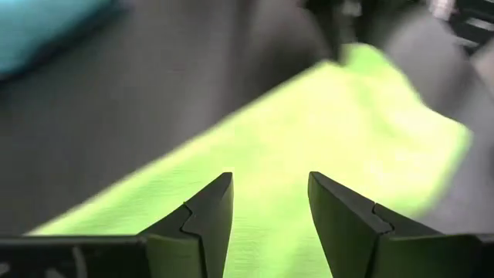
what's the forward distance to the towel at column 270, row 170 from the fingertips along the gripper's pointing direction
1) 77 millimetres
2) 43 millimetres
1) 77 millimetres
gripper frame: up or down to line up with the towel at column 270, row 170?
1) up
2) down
2) down
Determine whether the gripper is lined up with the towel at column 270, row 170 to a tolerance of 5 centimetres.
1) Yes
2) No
1) Yes
